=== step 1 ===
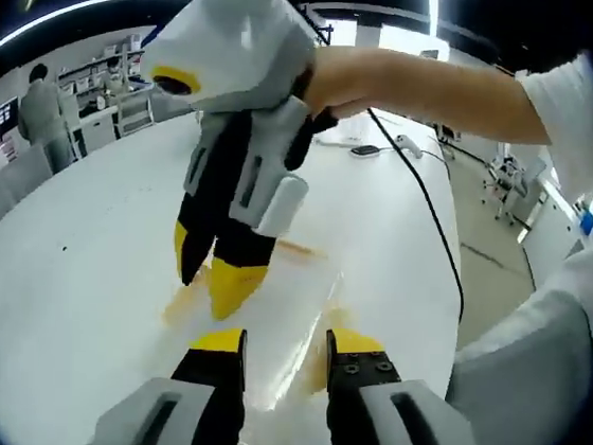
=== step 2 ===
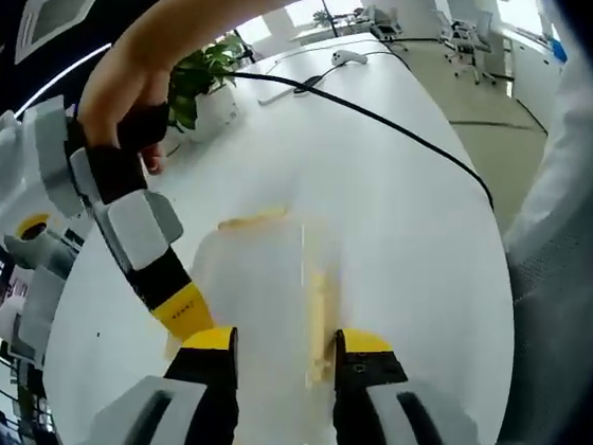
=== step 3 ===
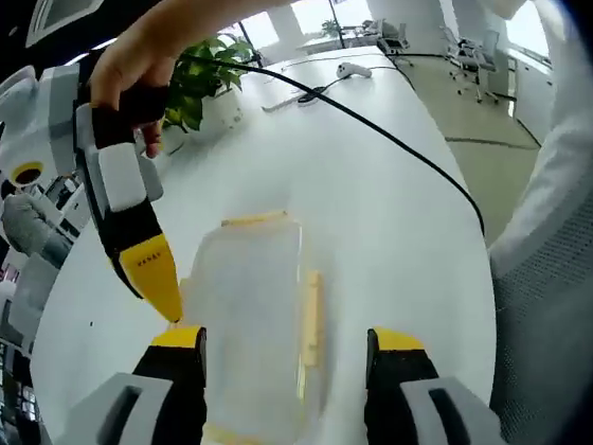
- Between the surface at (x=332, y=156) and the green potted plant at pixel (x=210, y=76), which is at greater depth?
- The green potted plant at pixel (x=210, y=76).
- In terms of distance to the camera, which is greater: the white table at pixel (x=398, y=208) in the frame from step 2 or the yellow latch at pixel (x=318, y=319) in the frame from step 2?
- The white table.
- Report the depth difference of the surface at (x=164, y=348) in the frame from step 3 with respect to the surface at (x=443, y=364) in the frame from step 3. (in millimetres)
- About -54 millimeters.
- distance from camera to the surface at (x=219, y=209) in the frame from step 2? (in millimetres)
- About 333 millimeters.
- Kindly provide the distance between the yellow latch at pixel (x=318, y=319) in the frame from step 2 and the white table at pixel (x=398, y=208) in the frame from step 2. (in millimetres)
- About 135 millimeters.
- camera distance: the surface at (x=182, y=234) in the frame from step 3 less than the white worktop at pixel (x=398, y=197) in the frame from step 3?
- No.
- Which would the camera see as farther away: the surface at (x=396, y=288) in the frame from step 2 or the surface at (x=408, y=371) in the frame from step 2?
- The surface at (x=396, y=288) in the frame from step 2.
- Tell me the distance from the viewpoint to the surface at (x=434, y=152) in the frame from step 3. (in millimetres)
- About 275 millimeters.
